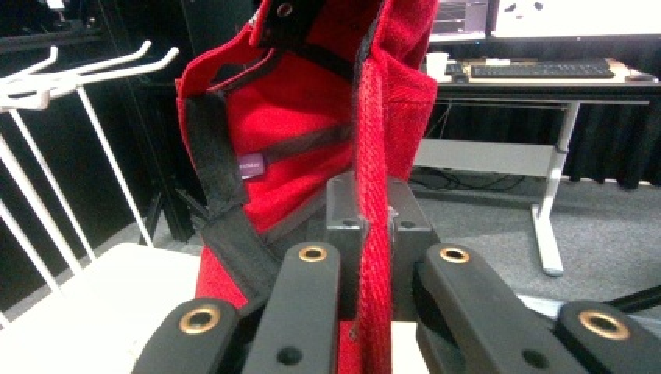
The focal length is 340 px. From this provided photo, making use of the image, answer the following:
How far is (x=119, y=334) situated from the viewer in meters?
0.530

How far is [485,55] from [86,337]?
1.625m

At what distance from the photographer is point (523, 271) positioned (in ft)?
4.502

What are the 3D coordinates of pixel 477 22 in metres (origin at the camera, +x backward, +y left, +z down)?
(-1.416, -0.622, -0.690)

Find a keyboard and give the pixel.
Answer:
(546,74)

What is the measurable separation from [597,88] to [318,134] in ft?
3.324

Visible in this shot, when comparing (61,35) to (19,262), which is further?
(19,262)

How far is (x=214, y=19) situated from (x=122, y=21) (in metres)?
0.344

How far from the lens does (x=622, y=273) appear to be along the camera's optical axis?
1.328 metres

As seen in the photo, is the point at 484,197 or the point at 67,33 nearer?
the point at 67,33

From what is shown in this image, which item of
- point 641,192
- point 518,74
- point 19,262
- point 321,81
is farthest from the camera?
point 641,192

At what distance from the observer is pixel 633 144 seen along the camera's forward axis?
176.0 cm

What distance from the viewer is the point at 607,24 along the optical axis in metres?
1.321

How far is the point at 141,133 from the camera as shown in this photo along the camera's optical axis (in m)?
1.433

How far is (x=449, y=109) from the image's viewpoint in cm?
188.2

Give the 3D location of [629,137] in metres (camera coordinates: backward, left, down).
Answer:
(-1.771, -1.575, -0.256)

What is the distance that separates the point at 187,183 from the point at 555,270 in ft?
5.597

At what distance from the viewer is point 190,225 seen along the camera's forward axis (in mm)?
1786
